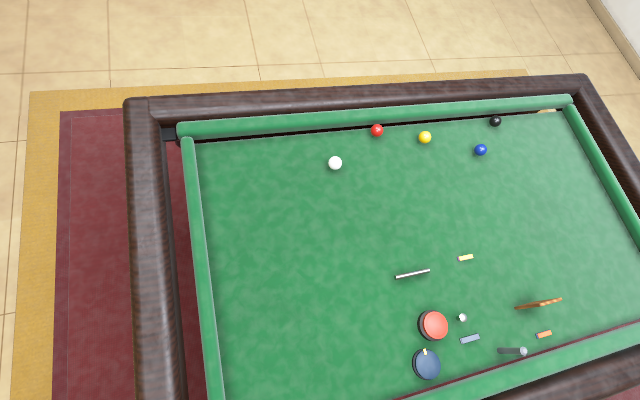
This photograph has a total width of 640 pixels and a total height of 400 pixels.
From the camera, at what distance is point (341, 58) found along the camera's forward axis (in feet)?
9.247

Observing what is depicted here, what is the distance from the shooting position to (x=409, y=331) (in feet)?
4.275

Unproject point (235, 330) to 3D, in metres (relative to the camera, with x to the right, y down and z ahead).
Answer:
(-0.289, 0.446, 1.186)

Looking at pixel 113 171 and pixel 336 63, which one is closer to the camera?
pixel 113 171

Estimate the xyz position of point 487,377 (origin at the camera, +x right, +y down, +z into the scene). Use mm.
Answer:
(598, 634, 1239)

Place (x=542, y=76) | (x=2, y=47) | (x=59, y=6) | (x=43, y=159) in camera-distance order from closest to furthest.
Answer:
(x=542, y=76) < (x=43, y=159) < (x=2, y=47) < (x=59, y=6)

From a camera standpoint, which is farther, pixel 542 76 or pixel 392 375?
pixel 542 76

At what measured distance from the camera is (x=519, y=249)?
5.048 ft

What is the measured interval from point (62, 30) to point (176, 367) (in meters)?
2.534

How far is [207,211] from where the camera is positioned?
1323mm

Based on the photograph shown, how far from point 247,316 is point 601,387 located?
1.329 meters

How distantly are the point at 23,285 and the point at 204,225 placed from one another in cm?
122.2

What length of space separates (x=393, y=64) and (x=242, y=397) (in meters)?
2.665

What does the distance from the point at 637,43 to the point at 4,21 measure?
5467 millimetres

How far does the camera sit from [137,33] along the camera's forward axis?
2513mm

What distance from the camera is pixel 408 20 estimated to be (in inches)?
124.44

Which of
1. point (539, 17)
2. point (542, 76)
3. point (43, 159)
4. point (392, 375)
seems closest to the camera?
point (392, 375)

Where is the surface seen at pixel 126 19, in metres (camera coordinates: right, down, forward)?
(-1.416, -1.321, 2.540)

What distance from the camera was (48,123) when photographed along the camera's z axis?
211.3 centimetres

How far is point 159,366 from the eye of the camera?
40.72 inches

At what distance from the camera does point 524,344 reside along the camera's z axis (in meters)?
1.374

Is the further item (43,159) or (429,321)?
(43,159)

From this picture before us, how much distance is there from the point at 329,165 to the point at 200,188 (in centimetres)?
53.0
